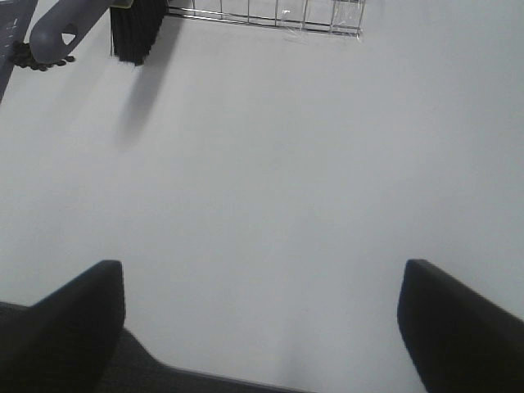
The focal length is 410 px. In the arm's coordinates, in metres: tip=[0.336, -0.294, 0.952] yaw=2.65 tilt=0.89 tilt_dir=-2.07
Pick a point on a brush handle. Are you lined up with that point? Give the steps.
Brush handle: pixel (71, 16)
Spot straight below the gripper: (250, 371)
Gap right in the picture ~ -0.152 m
Gap up in the picture ~ 0.258 m
Picture right, in the arm's axes = (cos(yaw), sin(yaw)) = (cos(2.65), sin(2.65)) = (-0.882, 0.472)
Picture up, in the arm's axes = (-sin(yaw), cos(yaw)) = (-0.472, -0.882)
Move = gap right * picture right + gap up * picture up = -0.152 * (-0.882, 0.472) + 0.258 * (-0.472, -0.882) = (0.012, -0.299) m
Target = tip + move = (0.336, -0.294) + (0.012, -0.299) = (0.348, -0.593) m
Distance to move = sqrt(0.012**2 + (-0.299)**2) = 0.299 m
Lined up (within 0.02 m)? 0.299 >= 0.02, so no
